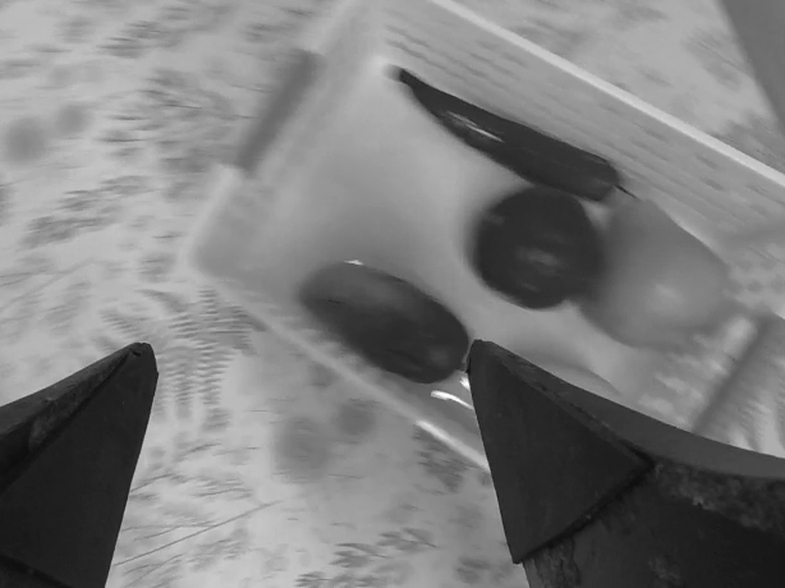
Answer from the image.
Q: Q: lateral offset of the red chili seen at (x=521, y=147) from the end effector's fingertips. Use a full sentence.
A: The arm's lateral step to align the jaws with the red chili seen at (x=521, y=147) is 13.4 centimeters to the right.
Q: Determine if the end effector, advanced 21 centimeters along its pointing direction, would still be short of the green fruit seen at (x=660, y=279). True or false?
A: false
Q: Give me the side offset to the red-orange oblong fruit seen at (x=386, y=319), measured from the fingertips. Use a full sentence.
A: Seen from the wrist camera, the red-orange oblong fruit seen at (x=386, y=319) is offset from the fingertips by 4.5 centimeters to the right.
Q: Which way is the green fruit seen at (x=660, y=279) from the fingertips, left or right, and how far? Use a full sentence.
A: Compared with the fingertips, the green fruit seen at (x=660, y=279) sits off to the side by 19.0 centimeters to the right.
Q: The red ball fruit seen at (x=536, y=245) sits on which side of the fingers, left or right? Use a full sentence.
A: The red ball fruit seen at (x=536, y=245) is positioned to the gripper's right.
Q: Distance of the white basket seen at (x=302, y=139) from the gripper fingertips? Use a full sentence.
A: The Euclidean distance from the gripper fingertips to the white basket seen at (x=302, y=139) is 25.7 centimeters.
